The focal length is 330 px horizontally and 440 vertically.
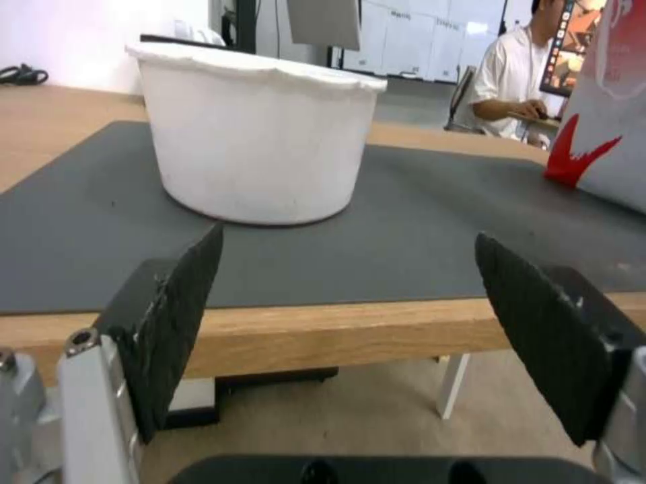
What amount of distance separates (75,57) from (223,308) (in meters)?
0.74

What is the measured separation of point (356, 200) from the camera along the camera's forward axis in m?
0.39

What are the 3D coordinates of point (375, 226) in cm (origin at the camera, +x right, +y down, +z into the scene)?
(5.5, -1.4, 34.0)

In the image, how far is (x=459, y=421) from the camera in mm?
1208

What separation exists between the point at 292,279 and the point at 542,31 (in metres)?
2.27

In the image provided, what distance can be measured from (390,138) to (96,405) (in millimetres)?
738

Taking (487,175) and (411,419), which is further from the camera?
(411,419)

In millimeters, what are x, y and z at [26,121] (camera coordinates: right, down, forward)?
(-415, -131, 456)

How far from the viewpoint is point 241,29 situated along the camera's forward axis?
871 mm

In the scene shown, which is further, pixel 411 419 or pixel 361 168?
pixel 411 419

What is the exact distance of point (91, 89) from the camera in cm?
70.8

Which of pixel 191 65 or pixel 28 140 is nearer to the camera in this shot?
pixel 191 65

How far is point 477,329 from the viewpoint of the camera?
248 millimetres

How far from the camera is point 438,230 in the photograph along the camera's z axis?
35.8 cm

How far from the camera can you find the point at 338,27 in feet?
5.84

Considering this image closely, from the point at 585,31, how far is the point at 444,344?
5.265ft

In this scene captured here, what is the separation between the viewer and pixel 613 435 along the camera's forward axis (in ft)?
0.25

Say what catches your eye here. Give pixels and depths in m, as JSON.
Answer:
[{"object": "bowl", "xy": [260, 145], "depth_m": 0.262}, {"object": "mat", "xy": [404, 228], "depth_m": 0.348}, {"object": "bag", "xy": [605, 134], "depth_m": 0.480}]
